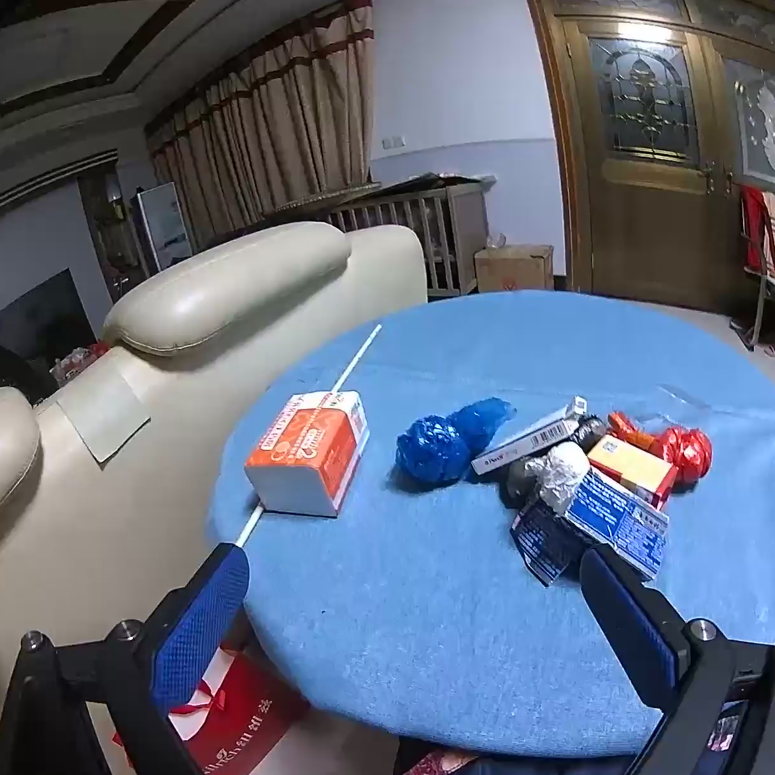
Prompt: Locate an orange-and-white carton with one point. Format: JSON
Response: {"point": [311, 453]}

Prompt: Give the pixel coordinates of a white wad. Format: JSON
Response: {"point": [559, 472]}

Prompt: What's the camera depth reading for the flat white box @ (524, 443) (centimetres)? Format: JSON
Response: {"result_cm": 35.7}

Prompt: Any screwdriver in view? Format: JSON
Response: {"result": false}

Prompt: Point to the crumpled blue bag, then give the depth in centimetres. Format: JSON
Response: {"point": [435, 446], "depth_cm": 37.1}

